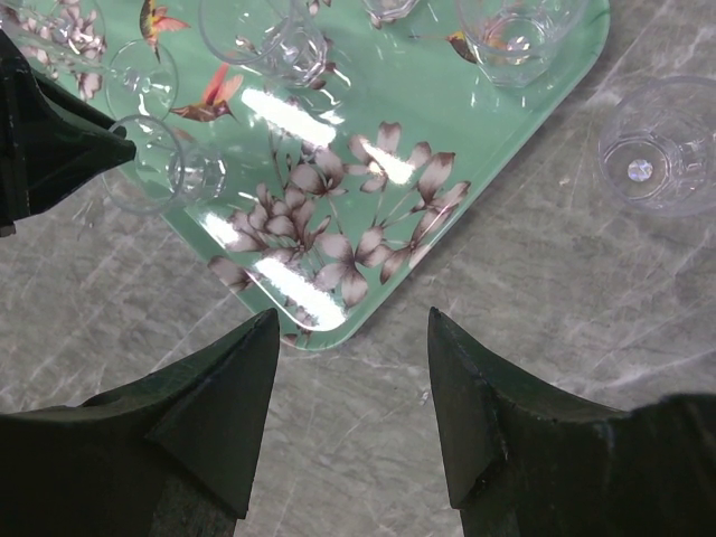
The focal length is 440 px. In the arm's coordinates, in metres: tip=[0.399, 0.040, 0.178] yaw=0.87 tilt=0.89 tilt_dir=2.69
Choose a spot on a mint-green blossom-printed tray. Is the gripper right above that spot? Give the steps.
Mint-green blossom-printed tray: at (317, 237)
Spot straight below the gripper: (430, 288)
Offset right in the picture: about -0.084 m
Offset up in the picture: about 0.035 m
Picture right, in the arm's axes = (cos(yaw), sin(yaw)) = (cos(0.87), sin(0.87)) = (0.645, 0.764)
Picture up, in the arm's axes = (-sin(yaw), cos(yaw)) = (-0.764, 0.645)
Move = offset right * picture right + offset up * picture up = -0.084 * (0.645, 0.764) + 0.035 * (-0.764, 0.645) = (-0.081, -0.042) m
Goal = tip + move = (0.399, 0.040) + (-0.081, -0.042) = (0.318, -0.002) m
Length of the move = sqrt((-0.081)^2 + (-0.042)^2) = 0.091 m
Lined up (within 0.02 m)? 0.091 >= 0.02, so no
